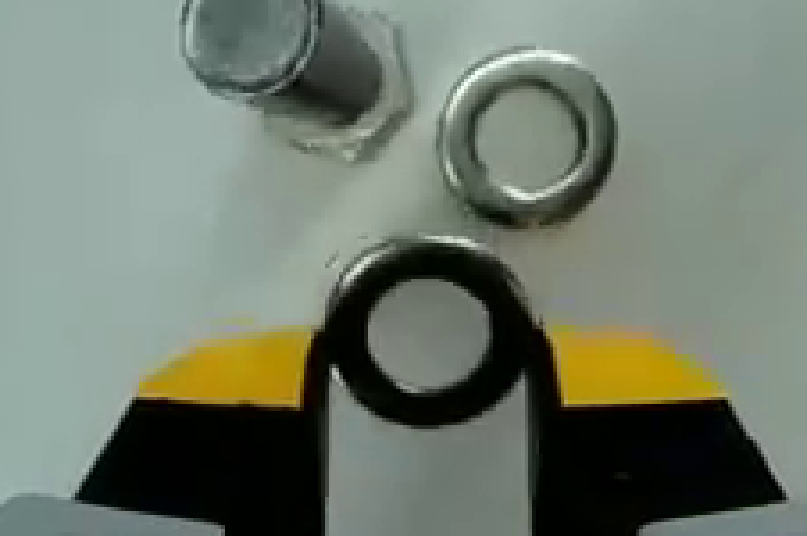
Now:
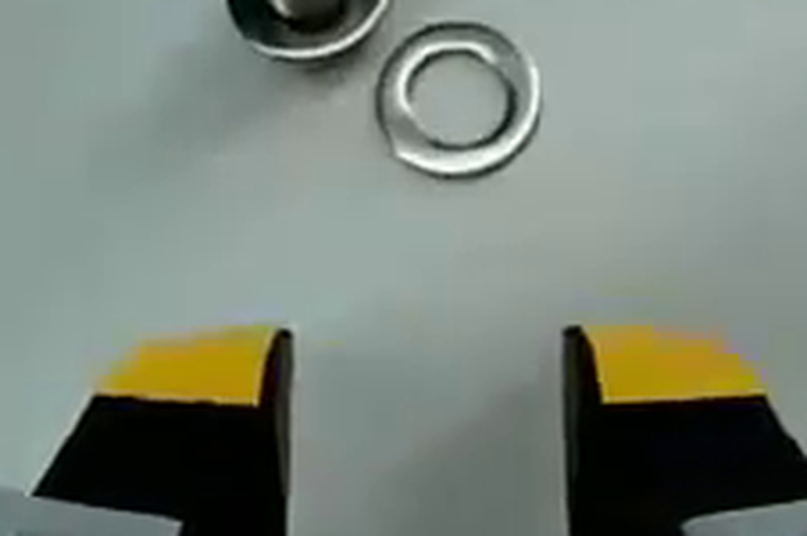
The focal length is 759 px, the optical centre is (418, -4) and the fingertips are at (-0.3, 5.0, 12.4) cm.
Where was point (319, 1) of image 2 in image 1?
[355, 95]
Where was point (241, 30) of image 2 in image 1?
[285, 130]
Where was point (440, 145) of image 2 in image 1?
[520, 191]
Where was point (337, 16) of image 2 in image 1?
[374, 98]
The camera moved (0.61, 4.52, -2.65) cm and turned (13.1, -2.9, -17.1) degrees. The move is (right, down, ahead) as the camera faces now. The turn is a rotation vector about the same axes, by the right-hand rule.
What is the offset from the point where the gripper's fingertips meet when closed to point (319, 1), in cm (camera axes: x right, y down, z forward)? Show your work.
Same point in image 1: (355, 95)
Lens distortion: small
With the camera's turn undone = (355, 95) rotated by (-13.1, 2.9, 17.1) degrees = (336, 258)
Disparity in y = 258 - 1 = 257 px
Pixels from centre = 258 - (-4) = 262 px
Depth = (focal length · move down - pixels from centre · move ahead) / disparity = (759 · 4.52 - 262 · (-2.65)) / 257 = (3430.68 - (-694.3)) / 257 = 4124.98 / 257 = 16.1 cm
Right of the camera = (x - centre x) · depth / focal length = (319 - 418) · 16.1 / 759 = -2.1 cm
Down from the camera = (y - centre y) · depth / focal length = (1 - (-4)) · 16.1 / 759 = 0.1 cm
Offset = (right, down, depth) - fingertips = (-2.1, 0.1, 16.1) - (-0.3, 5.0, 12.4) = (-1.8, -4.9, 3.7) cm
Between the fingers? no
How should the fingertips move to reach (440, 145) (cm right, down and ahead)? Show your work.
Same point in image 1: (520, 191)
Lens distortion: small
With the camera's turn undone = (520, 191) rotated by (-13.1, 2.9, 17.1) degrees = (475, 421)
Disparity in y = 421 - 145 = 276 px
Pixels from centre = 421 - (-4) = 425 px
Depth = (focal length · move down - pixels from centre · move ahead) / disparity = (759 · 4.52 - 425 · (-2.65)) / 276 = (3430.68 - (-1126.25)) / 276 = 4556.93 / 276 = 16.5 cm
Right of the camera = (x - centre x) · depth / focal length = (440 - 418) · 16.5 / 759 = 0.5 cm
Down from the camera = (y - centre y) · depth / focal length = (145 - (-4)) · 16.5 / 759 = 3.2 cm
Offset = (right, down, depth) - fingertips = (0.5, 3.2, 16.5) - (-0.3, 5.0, 12.4) = (0.8, -1.8, 4.1) cm
Between the fingers? no
